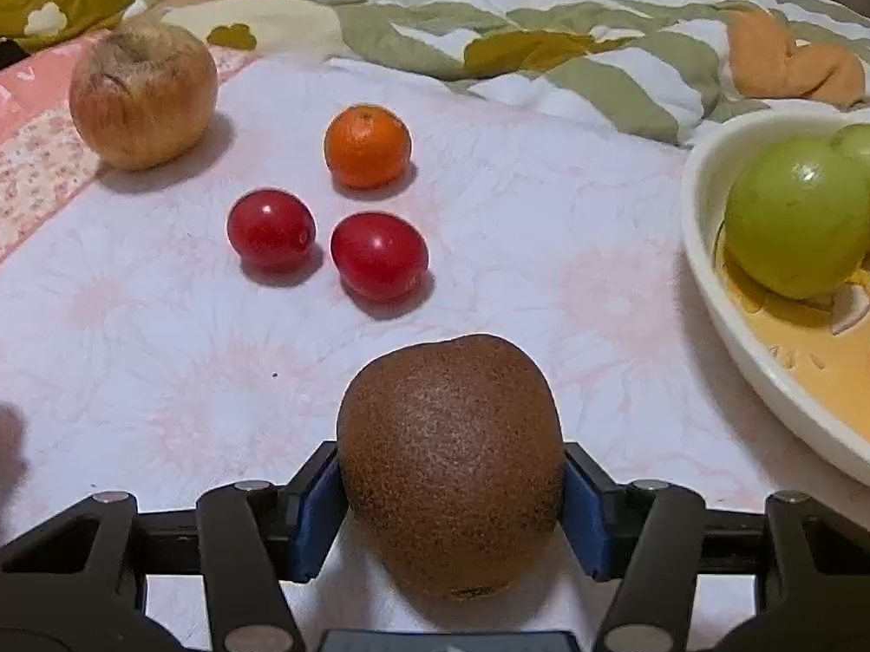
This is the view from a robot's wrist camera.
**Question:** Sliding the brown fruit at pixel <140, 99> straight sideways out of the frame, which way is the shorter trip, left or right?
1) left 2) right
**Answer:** 1) left

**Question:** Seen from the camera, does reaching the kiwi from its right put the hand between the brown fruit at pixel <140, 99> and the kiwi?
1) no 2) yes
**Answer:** 1) no

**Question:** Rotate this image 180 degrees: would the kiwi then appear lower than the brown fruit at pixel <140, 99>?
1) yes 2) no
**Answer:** 2) no

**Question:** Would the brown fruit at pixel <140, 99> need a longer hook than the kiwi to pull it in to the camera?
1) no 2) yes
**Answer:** 2) yes

